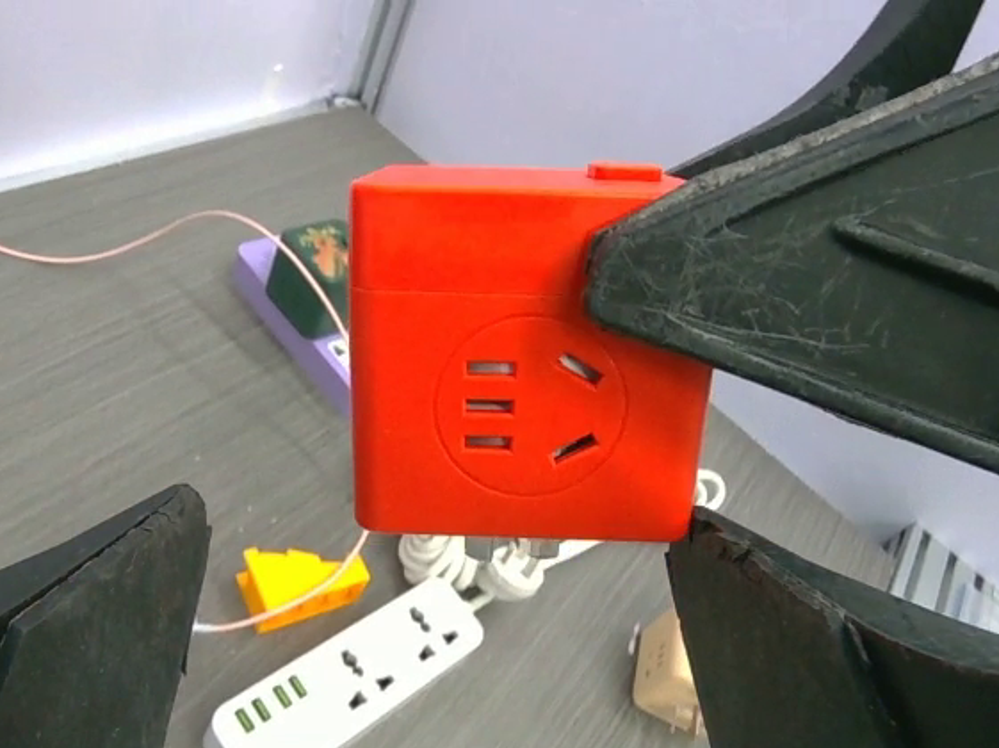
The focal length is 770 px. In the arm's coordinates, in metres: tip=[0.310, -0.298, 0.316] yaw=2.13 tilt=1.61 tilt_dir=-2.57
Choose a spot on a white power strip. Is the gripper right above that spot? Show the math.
White power strip: pixel (321, 699)
Going straight down, the gripper lands at: (439, 524)
Error right in the image: about 0.030 m (measured in the arm's xy plane; from this camera angle, the point appears left of the landing spot)
Error up in the image: about 0.079 m (measured in the arm's xy plane; from this camera angle, the point appears below the landing spot)
Image right, in the arm's axes = (cos(yaw), sin(yaw)) = (cos(2.13), sin(2.13)) = (-0.531, 0.848)
Image up, in the arm's axes = (-sin(yaw), cos(yaw)) = (-0.848, -0.531)
Move = error right * image right + error up * image up = 0.030 * (-0.531, 0.848) + 0.079 * (-0.848, -0.531) = (-0.083, -0.017) m
Goal = tip + move = (0.310, -0.298) + (-0.083, -0.017) = (0.227, -0.315) m
Length of the move = sqrt((-0.083)^2 + (-0.017)^2) = 0.085 m
Lined up (within 0.02 m)? 0.085 >= 0.02, so no
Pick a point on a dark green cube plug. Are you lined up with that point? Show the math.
Dark green cube plug: pixel (316, 241)
Going straight down, the gripper lands at: (439, 524)
Error right in the image: about -0.023 m
Error up in the image: about 0.359 m
Image right, in the arm's axes = (cos(yaw), sin(yaw)) = (cos(2.13), sin(2.13)) = (-0.531, 0.848)
Image up, in the arm's axes = (-sin(yaw), cos(yaw)) = (-0.848, -0.531)
Move = error right * image right + error up * image up = -0.023 * (-0.531, 0.848) + 0.359 * (-0.848, -0.531) = (-0.292, -0.210) m
Goal = tip + move = (0.310, -0.298) + (-0.292, -0.210) = (0.018, -0.508) m
Length of the move = sqrt((-0.292)^2 + (-0.210)^2) = 0.360 m
Lined up (within 0.02 m)? 0.360 >= 0.02, so no
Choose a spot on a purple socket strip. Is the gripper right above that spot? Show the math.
Purple socket strip: pixel (321, 355)
Going straight down, the gripper lands at: (439, 524)
Error right in the image: about 0.001 m
Error up in the image: about 0.319 m
Image right, in the arm's axes = (cos(yaw), sin(yaw)) = (cos(2.13), sin(2.13)) = (-0.531, 0.848)
Image up, in the arm's axes = (-sin(yaw), cos(yaw)) = (-0.848, -0.531)
Move = error right * image right + error up * image up = 0.001 * (-0.531, 0.848) + 0.319 * (-0.848, -0.531) = (-0.271, -0.169) m
Goal = tip + move = (0.310, -0.298) + (-0.271, -0.169) = (0.039, -0.467) m
Length of the move = sqrt((-0.271)^2 + (-0.169)^2) = 0.319 m
Lined up (within 0.02 m)? 0.319 >= 0.02, so no
